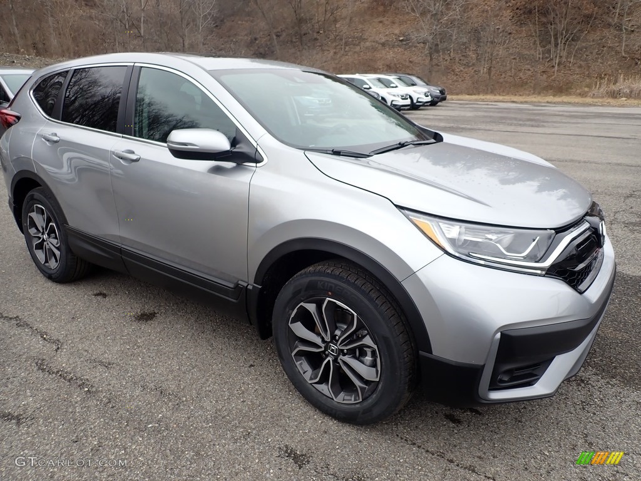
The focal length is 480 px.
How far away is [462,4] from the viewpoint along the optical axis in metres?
43.6

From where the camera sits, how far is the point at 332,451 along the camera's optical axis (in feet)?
7.32

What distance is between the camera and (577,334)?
2020mm

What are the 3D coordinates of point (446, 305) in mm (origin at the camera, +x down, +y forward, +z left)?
(261, 1924, -503)

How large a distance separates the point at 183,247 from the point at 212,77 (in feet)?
3.31

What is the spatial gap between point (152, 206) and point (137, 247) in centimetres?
37

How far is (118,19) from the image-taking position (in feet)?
147

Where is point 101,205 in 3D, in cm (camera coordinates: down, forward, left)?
(-24, 328, 149)

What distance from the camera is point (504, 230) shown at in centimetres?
201

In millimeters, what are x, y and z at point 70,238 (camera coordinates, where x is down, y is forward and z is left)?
(-16, 3609, 1873)

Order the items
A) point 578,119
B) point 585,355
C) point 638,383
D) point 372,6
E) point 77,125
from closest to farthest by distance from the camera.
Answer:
point 585,355 → point 638,383 → point 77,125 → point 578,119 → point 372,6

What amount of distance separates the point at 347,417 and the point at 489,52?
137ft

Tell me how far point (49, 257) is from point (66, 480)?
94.2 inches

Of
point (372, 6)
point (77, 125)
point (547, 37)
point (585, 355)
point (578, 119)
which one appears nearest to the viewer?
point (585, 355)

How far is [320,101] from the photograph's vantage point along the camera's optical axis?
322 centimetres

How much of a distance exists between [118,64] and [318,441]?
277 cm

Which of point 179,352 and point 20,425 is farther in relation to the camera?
point 179,352

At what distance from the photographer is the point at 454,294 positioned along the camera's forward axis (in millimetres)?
1910

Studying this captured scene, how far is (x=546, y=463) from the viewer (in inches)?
84.4

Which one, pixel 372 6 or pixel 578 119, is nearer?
pixel 578 119

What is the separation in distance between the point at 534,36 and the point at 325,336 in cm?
4586

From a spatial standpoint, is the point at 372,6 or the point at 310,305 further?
the point at 372,6

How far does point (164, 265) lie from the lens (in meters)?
2.99
